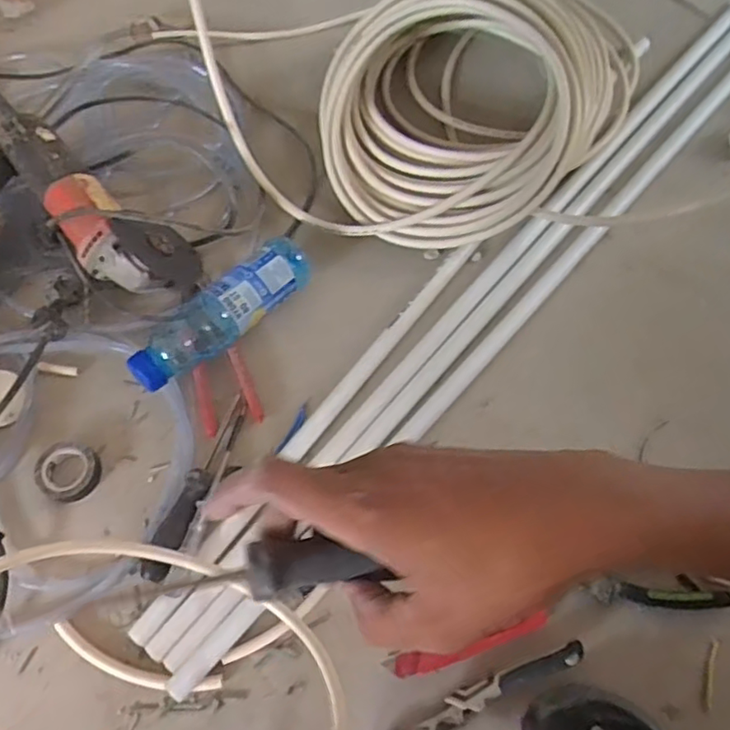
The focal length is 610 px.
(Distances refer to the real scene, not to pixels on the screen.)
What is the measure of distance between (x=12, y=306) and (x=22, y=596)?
0.312 metres

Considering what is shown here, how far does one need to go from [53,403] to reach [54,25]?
57.3cm

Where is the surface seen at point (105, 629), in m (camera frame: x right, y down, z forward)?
(-0.232, 0.237, 0.549)

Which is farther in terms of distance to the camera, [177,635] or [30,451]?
[30,451]

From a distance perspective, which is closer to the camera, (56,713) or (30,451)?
(56,713)

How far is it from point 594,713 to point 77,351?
1.962 ft

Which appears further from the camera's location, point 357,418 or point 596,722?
point 357,418

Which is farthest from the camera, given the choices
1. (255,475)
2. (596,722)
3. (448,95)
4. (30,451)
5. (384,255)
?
(448,95)

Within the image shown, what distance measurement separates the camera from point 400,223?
675 millimetres

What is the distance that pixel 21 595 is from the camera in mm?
556

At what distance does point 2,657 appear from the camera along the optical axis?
53.8 centimetres

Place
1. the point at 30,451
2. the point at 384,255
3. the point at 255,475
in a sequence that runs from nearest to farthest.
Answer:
the point at 255,475 → the point at 30,451 → the point at 384,255

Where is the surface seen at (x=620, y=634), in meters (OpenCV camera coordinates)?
(0.230, 0.243, 0.554)

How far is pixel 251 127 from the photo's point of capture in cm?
77.7

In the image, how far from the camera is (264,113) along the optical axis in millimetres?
784

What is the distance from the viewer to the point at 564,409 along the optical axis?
67.9 cm

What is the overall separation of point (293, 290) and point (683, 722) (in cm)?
53.1

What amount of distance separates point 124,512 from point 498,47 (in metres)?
0.749

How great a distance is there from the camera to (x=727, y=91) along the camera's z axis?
0.775 metres

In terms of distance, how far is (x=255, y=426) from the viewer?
0.624 meters

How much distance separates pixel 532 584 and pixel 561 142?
1.743 feet

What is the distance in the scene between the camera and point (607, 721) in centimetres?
50.1

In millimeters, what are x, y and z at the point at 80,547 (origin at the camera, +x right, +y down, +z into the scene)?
(-236, 151, 508)
